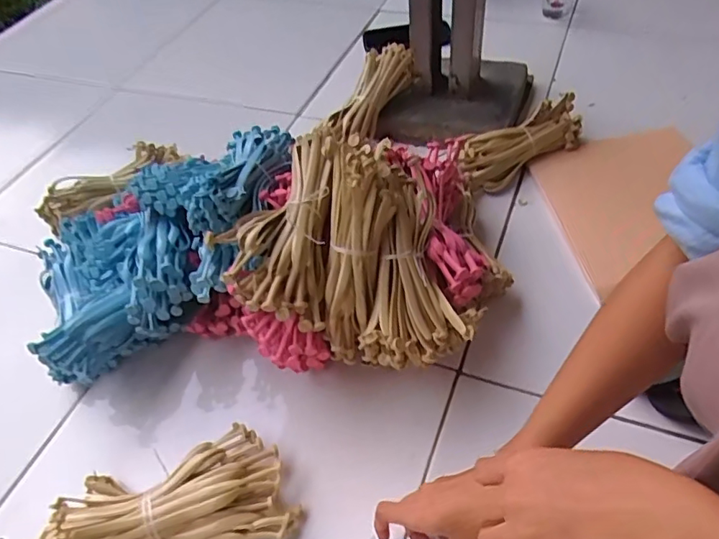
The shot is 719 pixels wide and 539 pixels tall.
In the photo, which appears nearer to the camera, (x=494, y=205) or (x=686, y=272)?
(x=686, y=272)

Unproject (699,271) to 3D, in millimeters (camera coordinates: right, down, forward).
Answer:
(167, 1, 258)

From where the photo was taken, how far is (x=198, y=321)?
2.060 ft

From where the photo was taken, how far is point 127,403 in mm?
680

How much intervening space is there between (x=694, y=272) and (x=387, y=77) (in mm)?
619

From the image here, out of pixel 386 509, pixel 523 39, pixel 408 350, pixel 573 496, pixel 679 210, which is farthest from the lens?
pixel 523 39

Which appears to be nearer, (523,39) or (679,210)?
(679,210)

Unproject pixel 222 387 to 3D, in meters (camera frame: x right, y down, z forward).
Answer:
(-0.181, 0.157, 0.730)

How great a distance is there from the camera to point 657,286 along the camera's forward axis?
1.173 feet

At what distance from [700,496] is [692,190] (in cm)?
16.9

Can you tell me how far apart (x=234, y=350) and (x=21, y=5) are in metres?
1.679

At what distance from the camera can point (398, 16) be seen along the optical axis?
43.58 inches

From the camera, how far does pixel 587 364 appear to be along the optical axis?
38.3 centimetres

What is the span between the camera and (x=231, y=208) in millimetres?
549

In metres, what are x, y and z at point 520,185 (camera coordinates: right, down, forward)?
(0.224, -0.118, 0.745)

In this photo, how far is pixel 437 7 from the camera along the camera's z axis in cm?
78.0

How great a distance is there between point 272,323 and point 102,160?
802 mm

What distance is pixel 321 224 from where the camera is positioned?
553mm

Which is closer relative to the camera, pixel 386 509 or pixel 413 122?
pixel 386 509

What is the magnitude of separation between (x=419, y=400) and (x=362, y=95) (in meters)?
0.455

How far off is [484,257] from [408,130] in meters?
0.275

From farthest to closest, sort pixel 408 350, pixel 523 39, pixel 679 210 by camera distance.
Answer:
pixel 523 39 > pixel 408 350 > pixel 679 210

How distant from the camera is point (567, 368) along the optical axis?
394 millimetres
